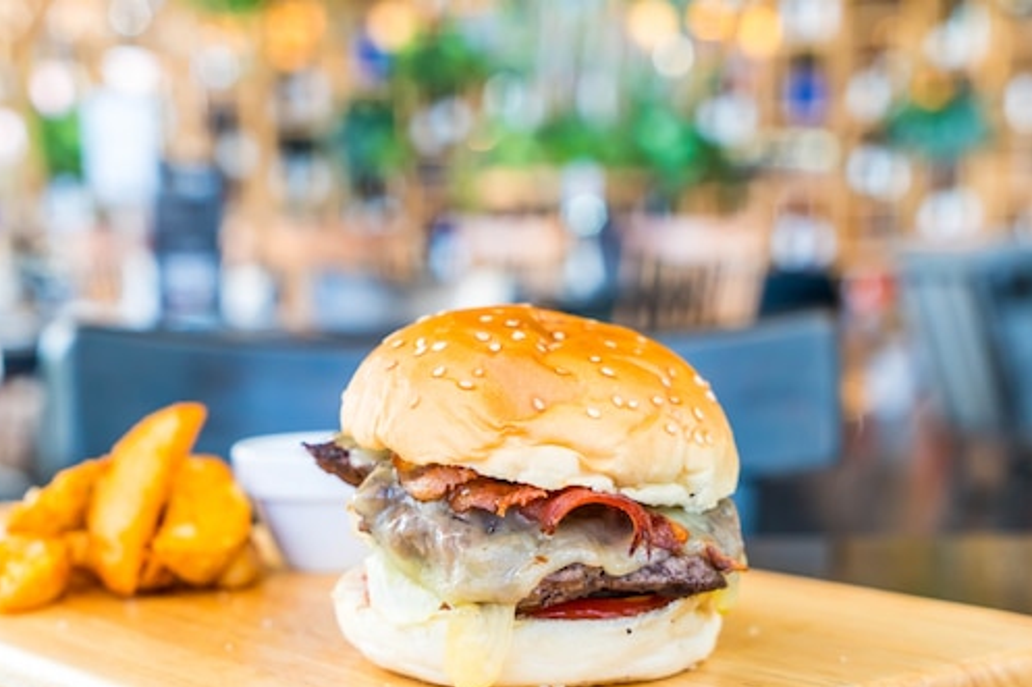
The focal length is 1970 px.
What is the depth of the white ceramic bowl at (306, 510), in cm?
62.0
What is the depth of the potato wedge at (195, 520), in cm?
57.6
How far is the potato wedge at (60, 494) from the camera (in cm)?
56.4
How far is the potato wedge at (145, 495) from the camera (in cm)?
56.4
